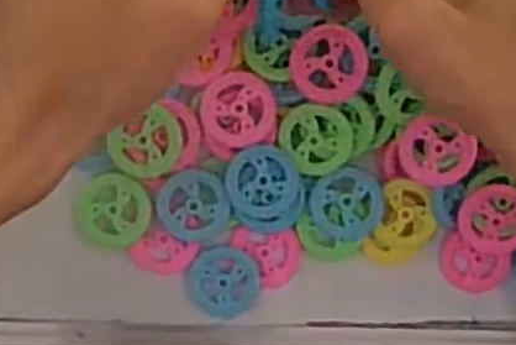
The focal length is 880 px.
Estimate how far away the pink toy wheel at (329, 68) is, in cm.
34.6
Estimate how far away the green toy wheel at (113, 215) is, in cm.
35.8
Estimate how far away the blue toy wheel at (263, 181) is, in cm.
35.6
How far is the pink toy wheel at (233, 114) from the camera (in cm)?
35.0
